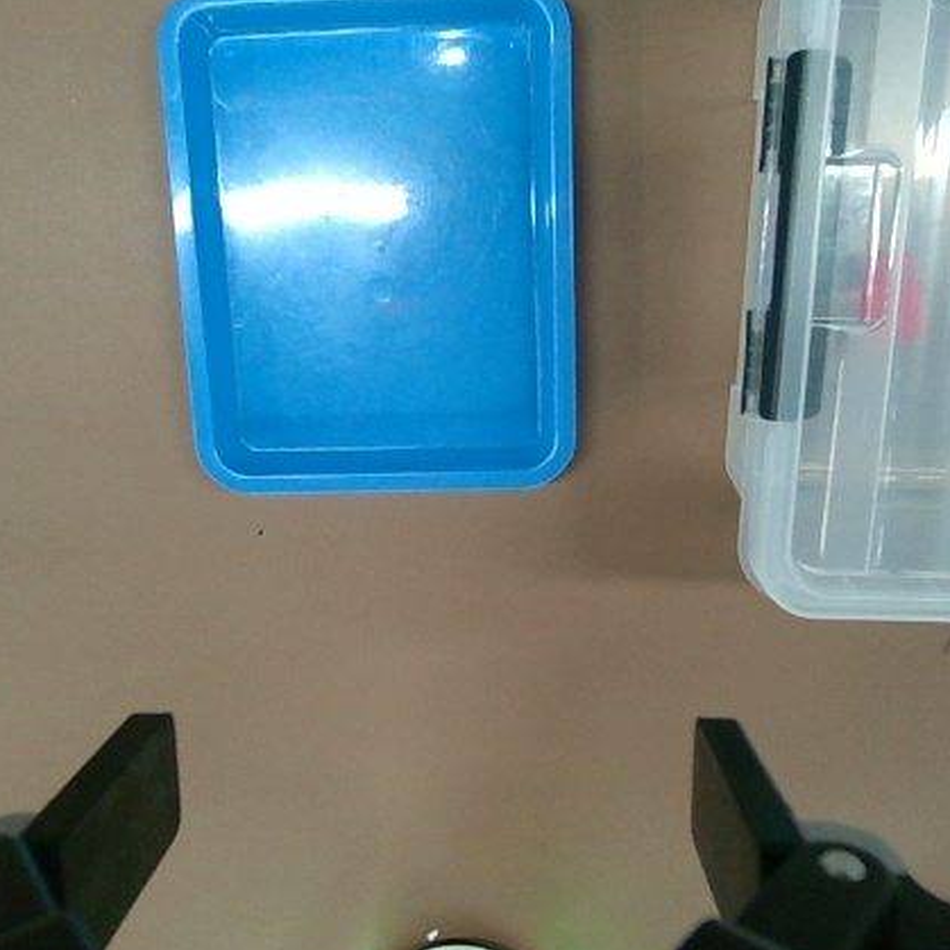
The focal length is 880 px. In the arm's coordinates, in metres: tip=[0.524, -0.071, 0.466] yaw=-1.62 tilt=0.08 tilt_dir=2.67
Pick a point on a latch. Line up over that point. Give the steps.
Latch: pixel (799, 223)
Going straight down, the gripper lands at: (498, 418)
Gap right in the image ≈ 0.153 m
Gap up in the image ≈ 0.120 m
Image right, in the arm's axes = (cos(yaw), sin(yaw)) = (cos(-1.62), sin(-1.62)) = (-0.049, -0.999)
Image up, in the arm's axes = (-sin(yaw), cos(yaw)) = (0.999, -0.049)
Move = gap right * image right + gap up * image up = 0.153 * (-0.049, -0.999) + 0.120 * (0.999, -0.049) = (0.112, -0.159) m
Goal = tip + move = (0.524, -0.071) + (0.112, -0.159) = (0.636, -0.230) m
Distance to move = sqrt(0.112^2 + (-0.159)^2) = 0.194 m
Already lined up (within 0.02 m)? 0.194 >= 0.02, so no
